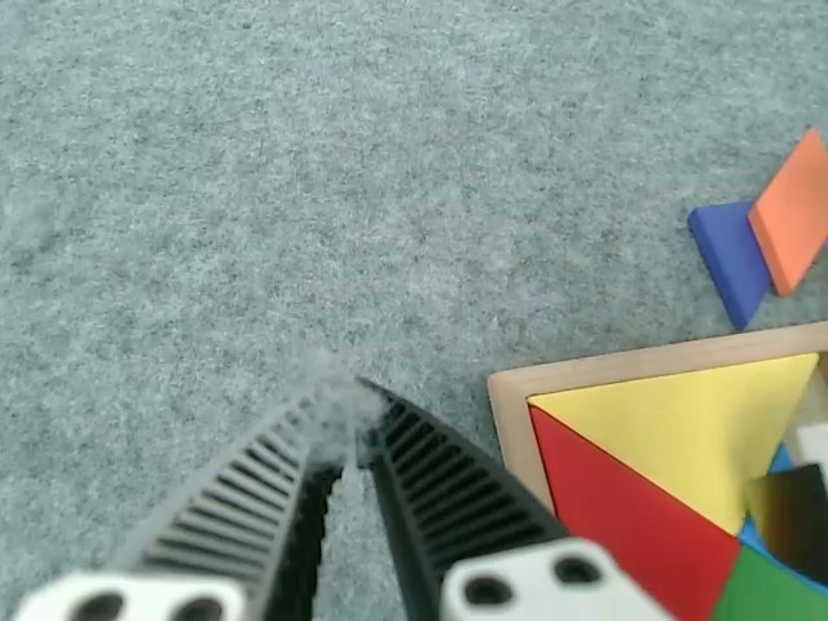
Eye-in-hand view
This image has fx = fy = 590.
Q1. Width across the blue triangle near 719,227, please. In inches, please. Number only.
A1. 0.7

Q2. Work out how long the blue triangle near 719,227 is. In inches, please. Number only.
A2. 1.7

